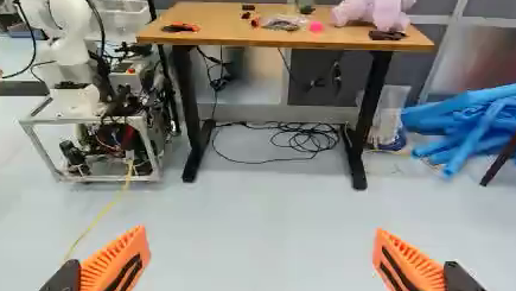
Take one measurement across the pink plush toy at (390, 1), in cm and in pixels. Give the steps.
Real size ~ 26.6 cm
Edge pixels: (344, 1), (415, 1)
Size in the image = 415 - 344 = 71 px
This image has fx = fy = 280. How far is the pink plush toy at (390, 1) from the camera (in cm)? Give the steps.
Distance from the camera = focal length * real size / size in the image = 280 * 26.6 / 71 = 104.9 cm
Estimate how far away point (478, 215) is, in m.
1.332
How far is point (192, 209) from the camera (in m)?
1.336
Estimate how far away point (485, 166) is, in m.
1.604
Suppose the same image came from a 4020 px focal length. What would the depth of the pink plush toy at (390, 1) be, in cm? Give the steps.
Distance from the camera = focal length * real size / size in the image = 4020 * 26.6 / 71 = 1506.1 cm
